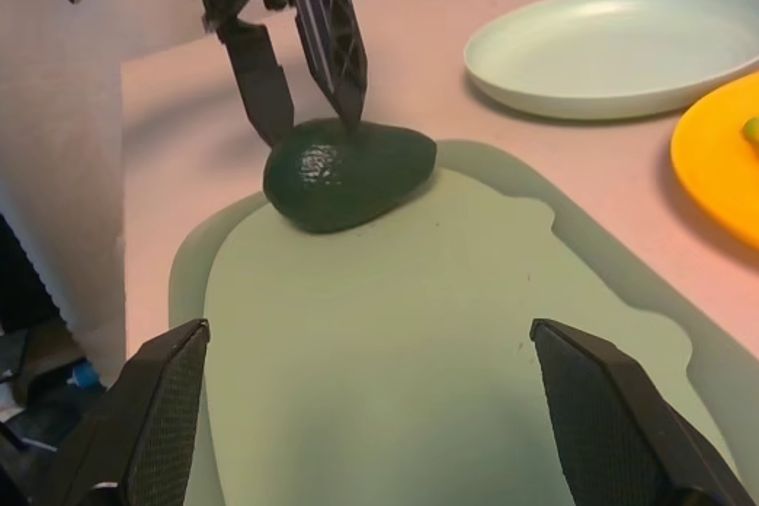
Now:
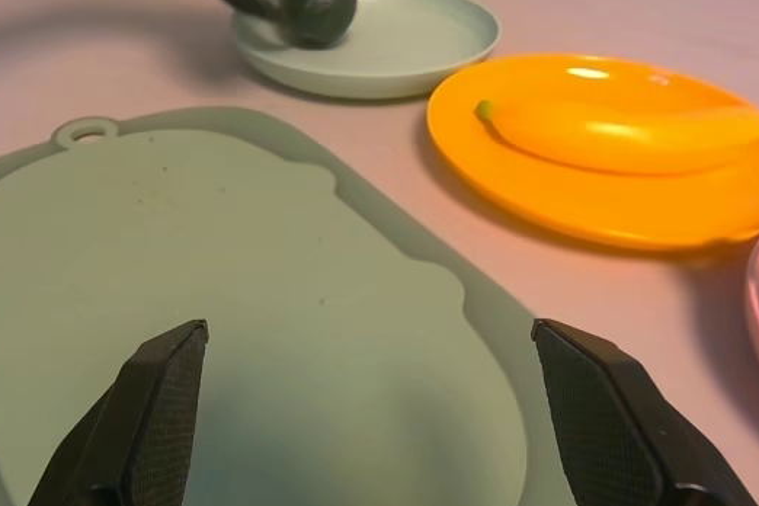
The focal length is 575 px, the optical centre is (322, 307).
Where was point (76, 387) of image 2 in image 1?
[284, 405]
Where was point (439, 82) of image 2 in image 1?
[700, 96]
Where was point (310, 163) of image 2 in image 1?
[530, 197]
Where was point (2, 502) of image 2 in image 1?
[217, 495]
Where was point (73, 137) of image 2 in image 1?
hidden
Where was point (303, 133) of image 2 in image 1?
[527, 163]
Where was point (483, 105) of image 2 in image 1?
[752, 123]
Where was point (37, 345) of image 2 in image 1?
[259, 364]
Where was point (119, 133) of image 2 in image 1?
hidden
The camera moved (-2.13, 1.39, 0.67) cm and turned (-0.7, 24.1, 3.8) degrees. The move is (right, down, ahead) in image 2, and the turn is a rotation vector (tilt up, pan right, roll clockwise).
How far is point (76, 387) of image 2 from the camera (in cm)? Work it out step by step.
In image 1: (284, 405)
Lens distortion: small
Without the rotation = (284, 405) rotated by (0.7, -24.1, -3.8) degrees = (26, 421)
Parallax in x = 26 - 76 = -50 px
Pixels from centre = 26 - 322 = -296 px
Depth = (focal length · move right - pixels from centre · move ahead) / parallax = (575 · (-2.13) - (-296) · 0.67) / (-50) = (-1224.75 - (-198.32)) / (-50) = -1026.43 / (-50) = 20.5 cm
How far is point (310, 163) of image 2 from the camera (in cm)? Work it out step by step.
In image 1: (530, 197)
Lens distortion: small
Without the rotation = (530, 197) rotated by (0.7, -24.1, -3.8) degrees = (273, 191)
Parallax in x = 273 - 310 = -37 px
Pixels from centre = 273 - 322 = -49 px
Depth = (focal length · move right - pixels from centre · move ahead) / parallax = (575 · (-2.13) - (-49) · 0.67) / (-37) = (-1224.75 - (-32.83)) / (-37) = -1191.92 / (-37) = 32.2 cm
